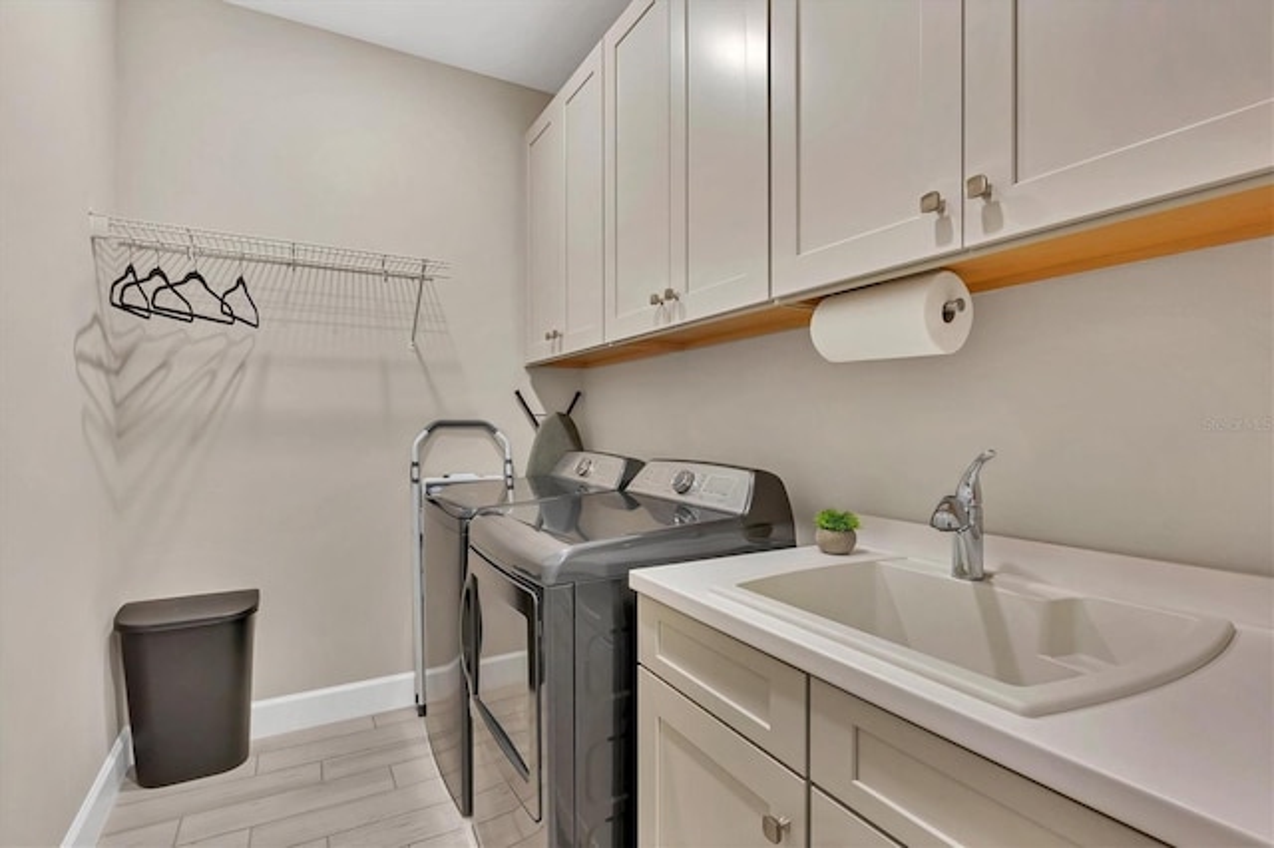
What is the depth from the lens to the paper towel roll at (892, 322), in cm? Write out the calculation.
Opposite edges: (809, 336), (973, 306)
Real size across the line of sight ~ 31.5 cm
Apparent size = sqrt((973 - 809)**2 + (336 - 306)**2) = 167 px
Focal length ~ 610 px
Depth = focal length * real size / apparent size = 610 * 31.5 / 167 = 115.1 cm
